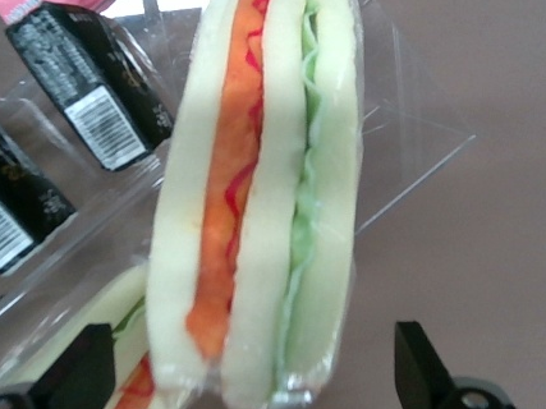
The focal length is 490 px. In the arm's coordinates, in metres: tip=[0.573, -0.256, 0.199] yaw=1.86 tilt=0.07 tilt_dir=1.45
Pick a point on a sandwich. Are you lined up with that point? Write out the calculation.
Sandwich: pixel (260, 173)
Going straight down, the gripper lands at: (259, 189)
Error right in the picture ≈ 0.003 m
Error up in the picture ≈ 0.052 m
Picture right, in the arm's axes = (cos(yaw), sin(yaw)) = (cos(1.86), sin(1.86)) = (-0.285, 0.958)
Picture up, in the arm's axes = (-sin(yaw), cos(yaw)) = (-0.958, -0.285)
Move = error right · picture right + error up · picture up = 0.003 · (-0.285, 0.958) + 0.052 · (-0.958, -0.285) = (-0.051, -0.012) m
Goal = tip + move = (0.573, -0.256) + (-0.051, -0.012) = (0.522, -0.268) m
Distance to move = √((-0.051)² + (-0.012)²) = 0.052 m
Lined up (within 0.02 m)? 0.052 ≥ 0.02, so no
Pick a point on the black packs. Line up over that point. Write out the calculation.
Black packs: pixel (93, 87)
Going straight down, the gripper lands at: (259, 189)
Error right in the picture ≈ -0.065 m
Error up in the picture ≈ 0.077 m
Picture right, in the arm's axes = (cos(yaw), sin(yaw)) = (cos(1.86), sin(1.86)) = (-0.285, 0.958)
Picture up, in the arm's axes = (-sin(yaw), cos(yaw)) = (-0.958, -0.285)
Move = error right · picture right + error up · picture up = -0.065 · (-0.285, 0.958) + 0.077 · (-0.958, -0.285) = (-0.055, -0.084) m
Goal = tip + move = (0.573, -0.256) + (-0.055, -0.084) = (0.518, -0.340) m
Distance to move = √((-0.055)² + (-0.084)²) = 0.100 m
Lined up before moving (within 0.02 m)? 0.100 ≥ 0.02, so no
